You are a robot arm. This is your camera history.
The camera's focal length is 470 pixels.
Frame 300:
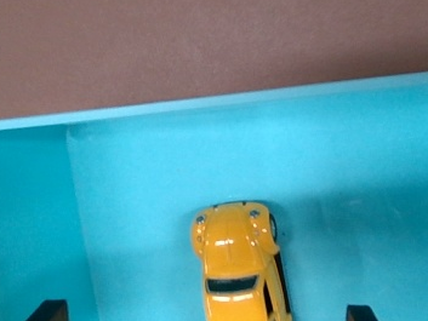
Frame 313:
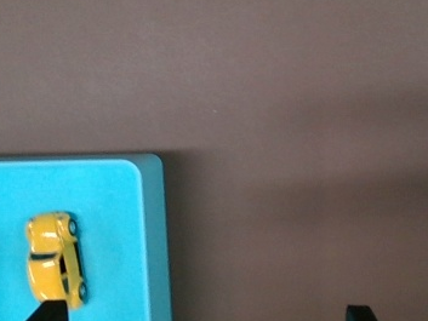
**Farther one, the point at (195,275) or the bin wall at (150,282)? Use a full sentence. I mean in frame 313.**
Of the pair the point at (195,275) and the bin wall at (150,282), the one farther out is the point at (195,275).

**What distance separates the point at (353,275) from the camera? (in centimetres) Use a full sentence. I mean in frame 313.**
The point at (353,275) lies at roughly 46.5 centimeters from the camera.

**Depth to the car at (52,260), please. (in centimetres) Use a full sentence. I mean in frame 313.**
Relative to the camera, the car at (52,260) sits at a depth of 47.3 centimeters.

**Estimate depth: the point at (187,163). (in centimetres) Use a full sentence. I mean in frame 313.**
The camera is separated from the point at (187,163) by 47.2 centimeters.

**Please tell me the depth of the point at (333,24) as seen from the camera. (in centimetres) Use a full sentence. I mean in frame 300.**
In camera coordinates, the point at (333,24) has a depth of 24.5 centimeters.

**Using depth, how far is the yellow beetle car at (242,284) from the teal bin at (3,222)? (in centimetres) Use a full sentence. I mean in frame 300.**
As the crow flies, the yellow beetle car at (242,284) to the teal bin at (3,222) is 12.9 centimeters.

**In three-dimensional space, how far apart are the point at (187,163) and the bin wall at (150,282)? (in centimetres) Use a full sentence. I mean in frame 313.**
The distance from the point at (187,163) to the bin wall at (150,282) is 12.4 centimeters.

